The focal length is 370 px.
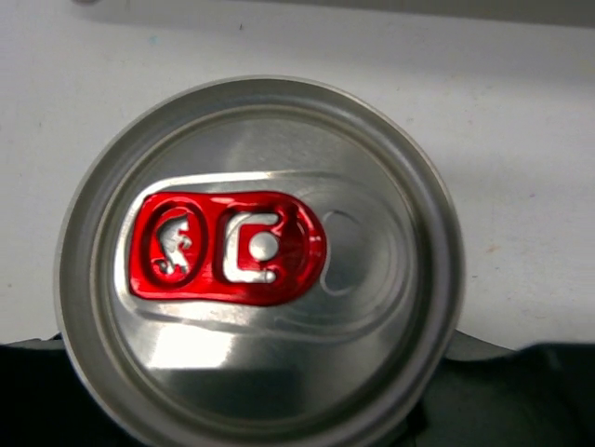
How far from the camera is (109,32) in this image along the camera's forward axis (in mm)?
216

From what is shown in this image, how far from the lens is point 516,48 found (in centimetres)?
22.5

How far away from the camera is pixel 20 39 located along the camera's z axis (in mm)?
213

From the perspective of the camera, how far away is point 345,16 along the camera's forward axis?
225mm

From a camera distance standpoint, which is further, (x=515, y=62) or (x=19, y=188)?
(x=515, y=62)

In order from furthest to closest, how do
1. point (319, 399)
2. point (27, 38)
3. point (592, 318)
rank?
point (27, 38) > point (592, 318) > point (319, 399)

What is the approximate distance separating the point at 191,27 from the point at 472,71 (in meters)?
0.17

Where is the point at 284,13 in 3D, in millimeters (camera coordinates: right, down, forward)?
(-7, -131, 223)

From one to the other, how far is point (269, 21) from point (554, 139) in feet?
0.61

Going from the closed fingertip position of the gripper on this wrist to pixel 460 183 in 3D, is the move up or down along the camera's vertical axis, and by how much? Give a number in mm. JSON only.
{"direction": "up", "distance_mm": 41}

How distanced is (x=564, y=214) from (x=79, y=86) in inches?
11.33

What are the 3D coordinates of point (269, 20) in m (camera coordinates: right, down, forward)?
(-0.017, -0.126, 0.222)

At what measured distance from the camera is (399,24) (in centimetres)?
22.5

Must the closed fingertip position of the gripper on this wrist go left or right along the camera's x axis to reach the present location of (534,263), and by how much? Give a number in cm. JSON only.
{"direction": "right", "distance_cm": 13.7}

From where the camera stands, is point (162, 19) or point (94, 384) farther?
point (162, 19)

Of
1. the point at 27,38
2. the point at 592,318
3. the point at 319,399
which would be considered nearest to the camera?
the point at 319,399

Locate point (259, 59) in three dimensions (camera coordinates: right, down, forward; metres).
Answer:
(-0.022, -0.099, 0.216)

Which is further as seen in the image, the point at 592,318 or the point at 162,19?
the point at 162,19

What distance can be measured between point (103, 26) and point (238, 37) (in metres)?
0.08

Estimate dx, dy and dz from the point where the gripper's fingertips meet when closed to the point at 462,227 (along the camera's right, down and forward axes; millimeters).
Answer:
(98, -17, 51)

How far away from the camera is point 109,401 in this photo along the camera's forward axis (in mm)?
30

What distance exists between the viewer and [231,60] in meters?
0.21

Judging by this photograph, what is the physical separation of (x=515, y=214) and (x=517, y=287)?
40 millimetres

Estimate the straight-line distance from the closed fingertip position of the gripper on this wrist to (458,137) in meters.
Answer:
0.14

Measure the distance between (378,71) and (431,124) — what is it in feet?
0.15

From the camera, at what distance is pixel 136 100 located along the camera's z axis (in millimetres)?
208

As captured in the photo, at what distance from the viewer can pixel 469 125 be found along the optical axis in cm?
21.3
